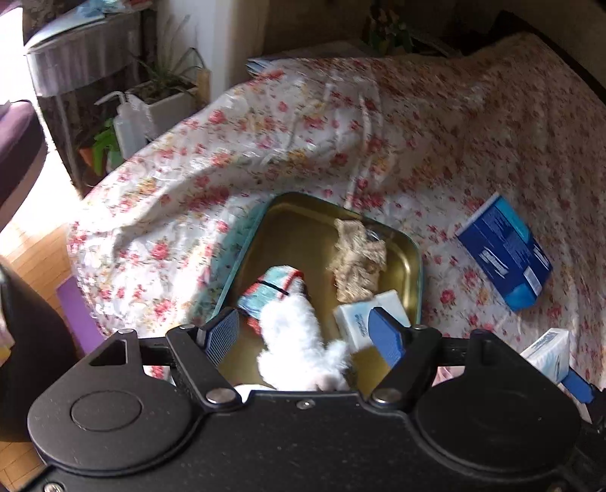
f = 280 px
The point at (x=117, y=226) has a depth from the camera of 0.28m.
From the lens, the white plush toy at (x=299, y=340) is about 0.20m away.
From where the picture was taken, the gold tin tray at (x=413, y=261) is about 0.32m away.
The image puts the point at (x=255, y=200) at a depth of 0.33m.
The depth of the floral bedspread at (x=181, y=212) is 0.31m.
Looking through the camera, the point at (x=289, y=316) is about 0.21m away.
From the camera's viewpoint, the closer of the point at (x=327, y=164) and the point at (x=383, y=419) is the point at (x=383, y=419).
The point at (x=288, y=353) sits 0.20m from the camera.
